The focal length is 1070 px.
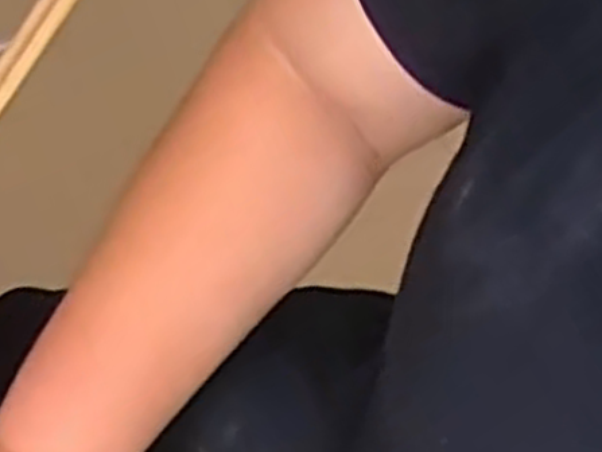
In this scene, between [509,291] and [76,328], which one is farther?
[76,328]

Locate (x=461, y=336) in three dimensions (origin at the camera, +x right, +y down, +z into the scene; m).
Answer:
(0.040, 0.027, 0.269)

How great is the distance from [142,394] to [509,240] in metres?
0.198

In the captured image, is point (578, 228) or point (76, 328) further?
point (76, 328)

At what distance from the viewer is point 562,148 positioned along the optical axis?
0.249 metres

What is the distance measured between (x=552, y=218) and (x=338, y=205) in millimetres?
196

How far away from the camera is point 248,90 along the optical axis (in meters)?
0.403

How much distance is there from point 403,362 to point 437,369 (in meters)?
0.026

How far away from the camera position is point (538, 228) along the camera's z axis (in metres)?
0.251

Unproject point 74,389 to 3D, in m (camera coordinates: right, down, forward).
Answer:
(-0.084, 0.061, 0.397)

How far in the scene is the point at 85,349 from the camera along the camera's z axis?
0.400 metres

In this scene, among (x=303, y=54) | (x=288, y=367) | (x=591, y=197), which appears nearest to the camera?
(x=591, y=197)

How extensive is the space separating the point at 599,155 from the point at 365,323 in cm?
29.2

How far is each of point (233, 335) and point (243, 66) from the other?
4.25 inches

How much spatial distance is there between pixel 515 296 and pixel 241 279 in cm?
18.2

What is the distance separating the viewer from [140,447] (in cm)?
42.1

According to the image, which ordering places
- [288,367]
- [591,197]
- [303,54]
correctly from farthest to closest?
1. [288,367]
2. [303,54]
3. [591,197]

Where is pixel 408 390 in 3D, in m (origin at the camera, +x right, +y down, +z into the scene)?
(0.030, 0.046, 0.303)

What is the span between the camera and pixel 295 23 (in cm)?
40.4

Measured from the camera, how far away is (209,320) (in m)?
0.417

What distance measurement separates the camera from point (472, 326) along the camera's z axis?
266 mm

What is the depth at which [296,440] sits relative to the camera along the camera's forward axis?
0.487 metres

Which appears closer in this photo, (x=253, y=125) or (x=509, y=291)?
(x=509, y=291)
